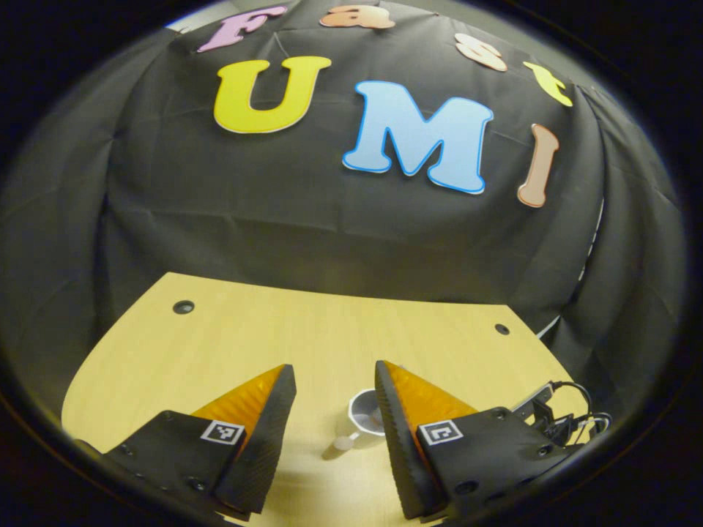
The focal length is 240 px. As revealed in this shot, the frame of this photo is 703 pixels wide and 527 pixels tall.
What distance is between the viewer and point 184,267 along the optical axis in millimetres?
657

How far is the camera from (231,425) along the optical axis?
0.061 meters

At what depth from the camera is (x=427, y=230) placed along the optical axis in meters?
0.629

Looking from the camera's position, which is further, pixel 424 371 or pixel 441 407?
pixel 424 371

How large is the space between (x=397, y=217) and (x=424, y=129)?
29.7 centimetres

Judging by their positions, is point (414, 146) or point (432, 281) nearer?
point (414, 146)

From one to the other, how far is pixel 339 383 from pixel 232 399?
0.330 meters

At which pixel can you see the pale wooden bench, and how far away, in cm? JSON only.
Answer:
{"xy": [251, 344], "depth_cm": 41.0}

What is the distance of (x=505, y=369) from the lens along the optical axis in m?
0.430

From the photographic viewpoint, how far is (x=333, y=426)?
0.278 metres

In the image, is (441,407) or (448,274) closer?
(441,407)

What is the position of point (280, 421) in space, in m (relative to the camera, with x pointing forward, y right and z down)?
(0.089, -0.035, 0.093)

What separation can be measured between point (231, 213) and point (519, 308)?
1.114m

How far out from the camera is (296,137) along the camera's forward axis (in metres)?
0.524

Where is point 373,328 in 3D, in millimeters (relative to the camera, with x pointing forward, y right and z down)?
(541, 55, 178)

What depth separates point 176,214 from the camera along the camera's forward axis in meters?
0.576

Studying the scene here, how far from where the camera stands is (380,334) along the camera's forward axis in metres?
0.526

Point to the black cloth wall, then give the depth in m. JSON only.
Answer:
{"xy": [309, 219], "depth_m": 0.625}

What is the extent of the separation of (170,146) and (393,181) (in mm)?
724
